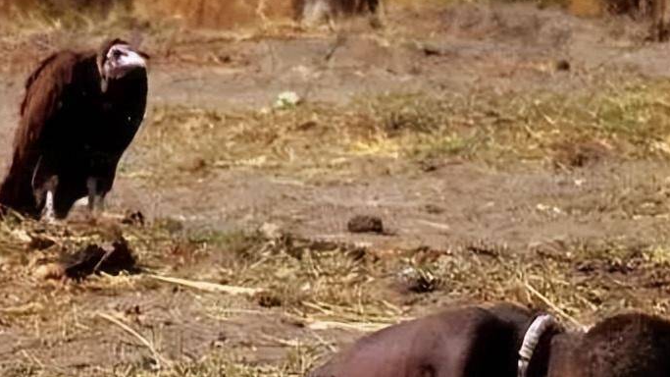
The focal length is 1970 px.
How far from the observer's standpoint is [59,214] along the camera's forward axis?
28.4 feet

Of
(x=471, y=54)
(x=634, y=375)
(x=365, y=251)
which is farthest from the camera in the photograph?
(x=471, y=54)

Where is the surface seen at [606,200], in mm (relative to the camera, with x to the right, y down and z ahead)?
(1365, 61, 9948)

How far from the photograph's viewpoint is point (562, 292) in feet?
23.2

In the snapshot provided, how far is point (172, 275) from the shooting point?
735 centimetres

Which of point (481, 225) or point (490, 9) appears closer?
point (481, 225)

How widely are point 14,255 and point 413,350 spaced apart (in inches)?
151

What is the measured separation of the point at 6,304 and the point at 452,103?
23.4ft

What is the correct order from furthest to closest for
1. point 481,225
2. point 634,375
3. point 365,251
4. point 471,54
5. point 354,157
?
1. point 471,54
2. point 354,157
3. point 481,225
4. point 365,251
5. point 634,375

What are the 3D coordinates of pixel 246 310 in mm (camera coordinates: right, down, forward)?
(-304, 420, 6768)

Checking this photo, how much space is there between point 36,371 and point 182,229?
8.62 feet

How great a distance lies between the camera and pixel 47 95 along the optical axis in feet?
27.5

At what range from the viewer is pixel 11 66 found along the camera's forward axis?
52.5 ft

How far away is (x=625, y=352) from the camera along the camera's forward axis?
3728mm

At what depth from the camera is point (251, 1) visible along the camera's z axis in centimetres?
1979

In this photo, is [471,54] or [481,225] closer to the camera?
[481,225]

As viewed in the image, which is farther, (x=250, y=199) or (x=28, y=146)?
(x=250, y=199)

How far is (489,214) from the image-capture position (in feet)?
31.8

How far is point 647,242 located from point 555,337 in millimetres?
4657

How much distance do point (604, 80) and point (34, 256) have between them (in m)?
8.54

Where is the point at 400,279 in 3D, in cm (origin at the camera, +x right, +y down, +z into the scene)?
(24, 33, 722)

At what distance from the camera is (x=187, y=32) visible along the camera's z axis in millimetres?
18063

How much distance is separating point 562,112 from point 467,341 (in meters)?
9.26
